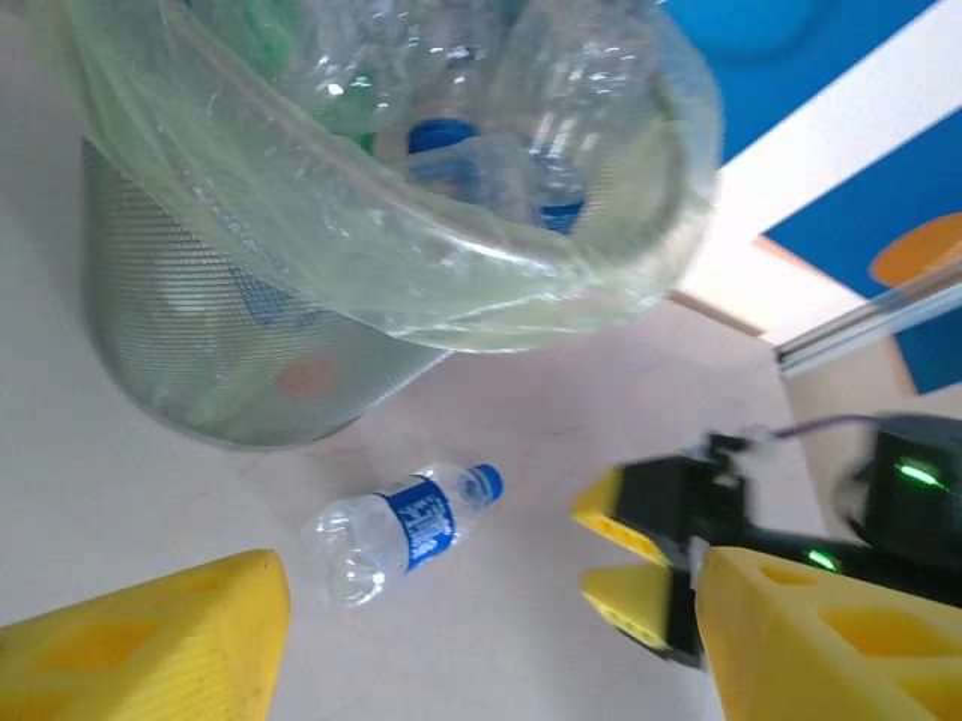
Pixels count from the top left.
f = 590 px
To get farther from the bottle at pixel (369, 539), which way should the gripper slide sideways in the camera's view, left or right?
right
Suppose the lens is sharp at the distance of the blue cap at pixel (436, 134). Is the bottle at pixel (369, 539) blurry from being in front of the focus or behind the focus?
behind the focus
